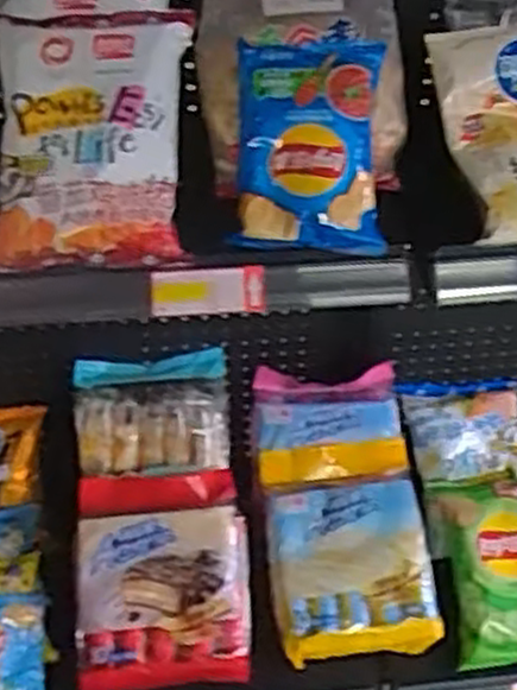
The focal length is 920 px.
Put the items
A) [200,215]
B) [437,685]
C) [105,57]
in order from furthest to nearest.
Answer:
[437,685] > [200,215] > [105,57]

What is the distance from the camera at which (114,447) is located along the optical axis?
1159 mm

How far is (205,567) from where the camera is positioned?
1097 millimetres

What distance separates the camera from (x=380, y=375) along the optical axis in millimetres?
1205

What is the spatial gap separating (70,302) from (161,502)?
0.41 meters

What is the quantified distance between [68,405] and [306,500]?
312mm

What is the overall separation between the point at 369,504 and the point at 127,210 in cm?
54.4

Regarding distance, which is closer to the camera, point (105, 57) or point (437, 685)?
point (105, 57)

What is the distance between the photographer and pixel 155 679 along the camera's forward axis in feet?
3.53

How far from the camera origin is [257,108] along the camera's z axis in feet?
2.58

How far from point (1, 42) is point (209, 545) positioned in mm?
607

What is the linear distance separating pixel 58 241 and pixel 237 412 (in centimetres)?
49.5

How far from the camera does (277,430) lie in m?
1.19

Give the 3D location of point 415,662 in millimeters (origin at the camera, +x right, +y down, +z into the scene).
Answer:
(184, 362, 1121)

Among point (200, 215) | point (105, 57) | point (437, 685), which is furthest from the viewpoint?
point (437, 685)

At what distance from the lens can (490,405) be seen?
1.23 metres

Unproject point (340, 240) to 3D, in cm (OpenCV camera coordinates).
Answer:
(7.1, -9.1, 78.3)

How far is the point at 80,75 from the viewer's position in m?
0.77

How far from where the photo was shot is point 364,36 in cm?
80.0

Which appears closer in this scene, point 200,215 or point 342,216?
point 342,216

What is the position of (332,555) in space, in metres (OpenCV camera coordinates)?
(0.088, 0.240, 1.114)

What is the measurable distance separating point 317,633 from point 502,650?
220 mm
